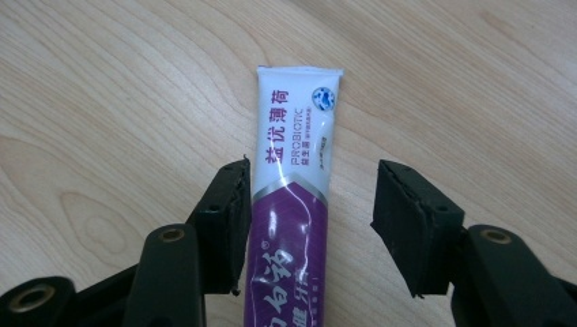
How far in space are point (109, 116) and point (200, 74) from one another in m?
0.054

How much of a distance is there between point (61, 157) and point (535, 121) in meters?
0.255

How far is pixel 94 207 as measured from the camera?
149mm

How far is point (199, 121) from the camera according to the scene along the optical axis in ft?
0.524

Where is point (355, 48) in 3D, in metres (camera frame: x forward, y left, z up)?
(0.169, -0.039, 0.066)

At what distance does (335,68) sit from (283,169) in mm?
70

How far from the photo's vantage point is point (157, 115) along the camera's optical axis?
0.161m

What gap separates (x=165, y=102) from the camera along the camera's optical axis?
0.532ft

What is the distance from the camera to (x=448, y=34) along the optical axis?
6.73 inches

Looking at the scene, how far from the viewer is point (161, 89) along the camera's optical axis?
0.538 feet

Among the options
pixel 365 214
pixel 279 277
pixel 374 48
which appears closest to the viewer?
pixel 279 277

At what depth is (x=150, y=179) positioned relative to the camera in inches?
6.01

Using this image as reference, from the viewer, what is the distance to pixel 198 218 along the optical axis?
70 millimetres

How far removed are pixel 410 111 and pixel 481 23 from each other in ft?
0.236

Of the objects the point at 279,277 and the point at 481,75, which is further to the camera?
the point at 481,75

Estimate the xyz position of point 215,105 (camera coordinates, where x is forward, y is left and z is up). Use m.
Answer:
(0.162, 0.039, 0.031)

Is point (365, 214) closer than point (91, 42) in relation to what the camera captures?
Yes

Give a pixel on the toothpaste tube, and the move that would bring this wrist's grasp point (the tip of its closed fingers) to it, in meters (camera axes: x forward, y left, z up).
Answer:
(290, 205), offset (0.018, 0.008, -0.012)
